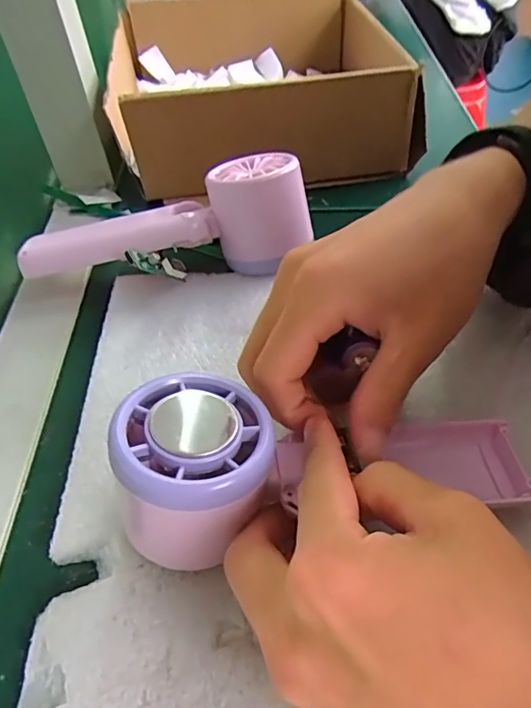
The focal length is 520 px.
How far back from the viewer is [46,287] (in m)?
0.341

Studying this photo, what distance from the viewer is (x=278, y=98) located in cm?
36.4

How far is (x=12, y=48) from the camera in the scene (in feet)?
1.240

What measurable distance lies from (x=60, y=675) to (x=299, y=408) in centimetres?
12.6

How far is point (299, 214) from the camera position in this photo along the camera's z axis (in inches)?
12.28

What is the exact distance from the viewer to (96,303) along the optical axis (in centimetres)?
32.7

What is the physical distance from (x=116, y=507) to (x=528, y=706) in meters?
0.169

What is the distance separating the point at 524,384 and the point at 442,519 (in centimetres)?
14.1

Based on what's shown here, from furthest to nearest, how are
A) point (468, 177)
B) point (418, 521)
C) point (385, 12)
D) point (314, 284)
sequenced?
point (385, 12), point (468, 177), point (314, 284), point (418, 521)

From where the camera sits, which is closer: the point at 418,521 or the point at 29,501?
the point at 418,521

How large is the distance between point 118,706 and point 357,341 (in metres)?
0.156

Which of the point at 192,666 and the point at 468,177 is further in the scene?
the point at 468,177

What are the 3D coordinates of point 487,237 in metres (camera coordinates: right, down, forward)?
(0.091, -0.047, 0.212)

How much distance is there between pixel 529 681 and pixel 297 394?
0.121m

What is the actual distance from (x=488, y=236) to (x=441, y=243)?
0.092ft

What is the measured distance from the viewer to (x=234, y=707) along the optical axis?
0.543ft

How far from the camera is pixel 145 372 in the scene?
27.6 cm

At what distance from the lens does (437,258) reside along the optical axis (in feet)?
0.648

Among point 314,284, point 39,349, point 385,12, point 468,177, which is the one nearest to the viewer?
point 314,284

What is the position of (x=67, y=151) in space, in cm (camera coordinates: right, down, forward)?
(-14.2, -14.4, 41.7)

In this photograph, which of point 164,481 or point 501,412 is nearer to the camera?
point 164,481

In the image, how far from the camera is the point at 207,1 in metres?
0.498

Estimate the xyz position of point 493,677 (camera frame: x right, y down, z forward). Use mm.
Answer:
(53, 75, 109)
